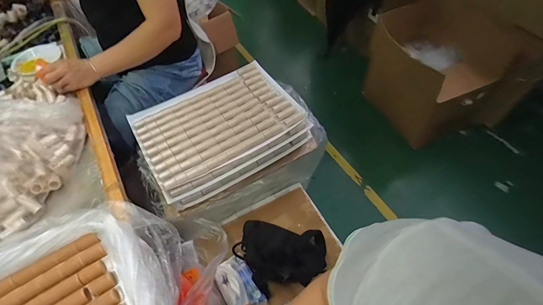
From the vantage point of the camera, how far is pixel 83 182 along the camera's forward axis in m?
0.656

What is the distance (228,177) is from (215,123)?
0.526ft

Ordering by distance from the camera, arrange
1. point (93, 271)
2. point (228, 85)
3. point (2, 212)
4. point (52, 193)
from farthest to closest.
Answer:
point (228, 85) > point (52, 193) > point (2, 212) > point (93, 271)

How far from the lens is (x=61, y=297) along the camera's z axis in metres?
0.464

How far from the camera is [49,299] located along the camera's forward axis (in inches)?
18.20

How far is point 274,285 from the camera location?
81.6 centimetres

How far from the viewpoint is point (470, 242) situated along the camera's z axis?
0.686 feet

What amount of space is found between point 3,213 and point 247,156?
0.518m

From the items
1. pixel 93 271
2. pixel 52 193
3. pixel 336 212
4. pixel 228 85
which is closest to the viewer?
pixel 93 271

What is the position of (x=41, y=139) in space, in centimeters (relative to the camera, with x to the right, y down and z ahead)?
(-49.2, -2.8, 63.2)

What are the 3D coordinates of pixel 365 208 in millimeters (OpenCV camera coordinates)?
(441, 266, 1390)

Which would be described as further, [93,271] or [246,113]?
[246,113]

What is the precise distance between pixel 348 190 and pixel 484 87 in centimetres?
71.6

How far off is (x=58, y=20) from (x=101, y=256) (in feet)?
3.031

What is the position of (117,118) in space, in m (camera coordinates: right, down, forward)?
(-0.468, -0.103, 0.899)

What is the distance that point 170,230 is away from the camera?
564 millimetres

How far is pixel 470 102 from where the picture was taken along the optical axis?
4.241 ft

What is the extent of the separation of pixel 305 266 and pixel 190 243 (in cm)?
31.5

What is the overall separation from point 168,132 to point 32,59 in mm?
482

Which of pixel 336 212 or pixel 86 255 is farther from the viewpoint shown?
pixel 336 212

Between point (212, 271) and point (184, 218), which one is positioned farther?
point (184, 218)

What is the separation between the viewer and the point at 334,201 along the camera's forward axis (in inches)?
58.59

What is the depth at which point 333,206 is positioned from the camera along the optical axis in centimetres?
150.5
